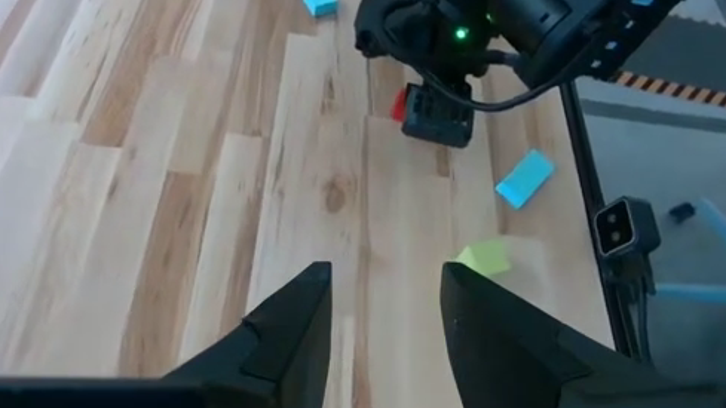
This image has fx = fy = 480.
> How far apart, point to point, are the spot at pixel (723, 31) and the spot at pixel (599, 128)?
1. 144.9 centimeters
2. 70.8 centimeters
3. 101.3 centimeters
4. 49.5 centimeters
3. 101.3 centimeters
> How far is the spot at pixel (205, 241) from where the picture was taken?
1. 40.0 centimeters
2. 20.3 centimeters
1. 40.0 centimeters
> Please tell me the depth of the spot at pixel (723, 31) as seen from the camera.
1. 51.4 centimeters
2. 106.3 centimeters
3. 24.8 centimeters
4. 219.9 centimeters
4. 219.9 centimeters
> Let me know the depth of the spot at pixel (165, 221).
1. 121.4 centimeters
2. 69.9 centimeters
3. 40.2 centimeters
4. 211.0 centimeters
3. 40.2 centimeters
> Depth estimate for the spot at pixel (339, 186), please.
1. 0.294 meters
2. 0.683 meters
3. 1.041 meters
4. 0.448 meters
4. 0.448 meters
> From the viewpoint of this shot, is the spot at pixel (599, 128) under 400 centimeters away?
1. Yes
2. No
1. Yes
